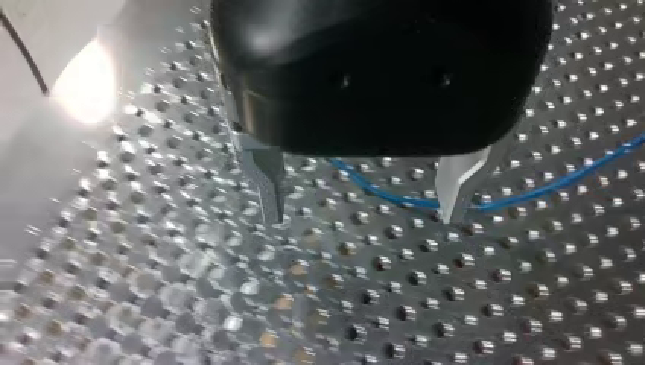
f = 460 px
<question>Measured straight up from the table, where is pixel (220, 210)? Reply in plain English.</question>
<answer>It's 0.000 m up.</answer>
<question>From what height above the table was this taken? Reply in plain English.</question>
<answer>It's 0.246 m up.</answer>
